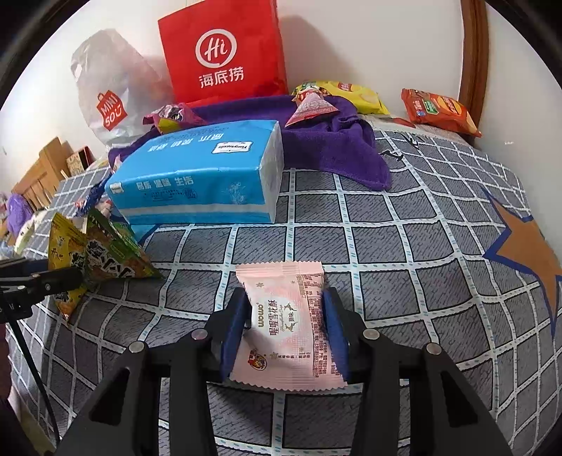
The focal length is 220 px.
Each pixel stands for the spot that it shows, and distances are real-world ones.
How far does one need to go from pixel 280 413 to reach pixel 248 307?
5.8 centimetres

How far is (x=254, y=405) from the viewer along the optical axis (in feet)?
0.268

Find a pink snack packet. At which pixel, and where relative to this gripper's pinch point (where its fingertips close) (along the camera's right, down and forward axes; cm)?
(285, 316), offset (-0.1, 0.1, -2.8)

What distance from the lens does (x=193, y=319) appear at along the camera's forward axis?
117 mm

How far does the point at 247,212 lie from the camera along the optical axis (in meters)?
0.155

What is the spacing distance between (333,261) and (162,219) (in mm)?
150

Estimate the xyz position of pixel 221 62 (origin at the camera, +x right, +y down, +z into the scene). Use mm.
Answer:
(-118, -326, 287)

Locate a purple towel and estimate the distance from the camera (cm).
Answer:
[344,154], 19.0 cm

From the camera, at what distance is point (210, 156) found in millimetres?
135

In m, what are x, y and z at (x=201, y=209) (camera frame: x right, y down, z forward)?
(-0.065, -0.023, 0.158)

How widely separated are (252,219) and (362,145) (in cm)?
12.5

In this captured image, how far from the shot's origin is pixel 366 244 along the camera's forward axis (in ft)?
0.481

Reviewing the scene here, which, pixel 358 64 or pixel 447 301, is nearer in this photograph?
pixel 447 301

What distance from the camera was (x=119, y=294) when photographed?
0.427ft

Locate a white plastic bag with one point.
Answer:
(109, 98)

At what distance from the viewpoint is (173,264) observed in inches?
5.78

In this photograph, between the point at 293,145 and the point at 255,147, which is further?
the point at 293,145

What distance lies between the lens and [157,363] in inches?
2.33

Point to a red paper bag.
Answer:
(221, 53)

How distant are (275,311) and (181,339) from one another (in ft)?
0.158

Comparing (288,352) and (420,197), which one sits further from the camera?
(420,197)

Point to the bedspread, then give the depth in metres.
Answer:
(404, 246), 0.141 metres
